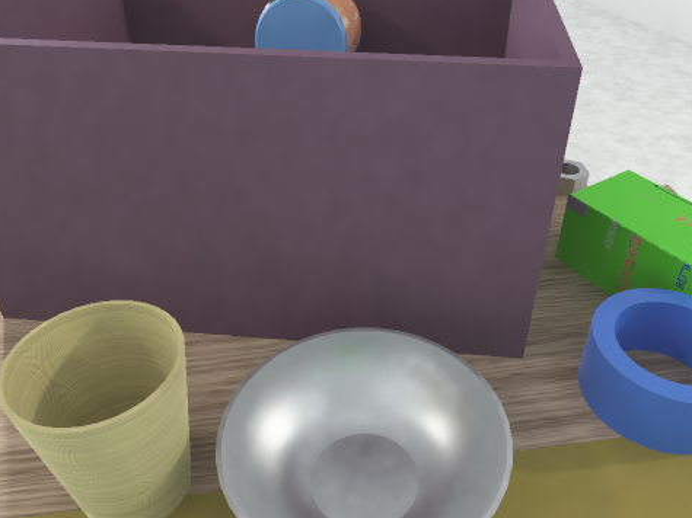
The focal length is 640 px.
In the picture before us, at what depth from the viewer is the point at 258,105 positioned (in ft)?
1.219

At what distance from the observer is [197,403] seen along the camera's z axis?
44.2 cm

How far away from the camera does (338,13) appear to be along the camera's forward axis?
509 millimetres

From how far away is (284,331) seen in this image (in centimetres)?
48.2

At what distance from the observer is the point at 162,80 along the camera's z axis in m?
0.370

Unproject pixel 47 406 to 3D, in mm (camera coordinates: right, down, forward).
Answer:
(-162, 80, 359)

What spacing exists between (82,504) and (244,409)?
9.7 cm

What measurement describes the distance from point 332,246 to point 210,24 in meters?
0.338

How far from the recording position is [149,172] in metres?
0.411

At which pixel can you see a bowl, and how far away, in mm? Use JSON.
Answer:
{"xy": [364, 454], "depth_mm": 402}

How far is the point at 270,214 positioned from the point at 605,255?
0.273m

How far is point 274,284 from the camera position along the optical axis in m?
0.455

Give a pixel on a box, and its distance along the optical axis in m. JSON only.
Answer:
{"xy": [653, 240], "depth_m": 0.467}

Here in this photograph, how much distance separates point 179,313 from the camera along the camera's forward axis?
0.485m

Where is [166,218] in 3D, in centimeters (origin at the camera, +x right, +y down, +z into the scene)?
(-11.9, -2.7, 43.2)

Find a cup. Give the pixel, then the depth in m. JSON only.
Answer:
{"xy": [98, 384], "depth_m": 0.385}

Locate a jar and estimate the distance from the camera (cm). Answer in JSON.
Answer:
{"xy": [311, 21], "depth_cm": 49.8}
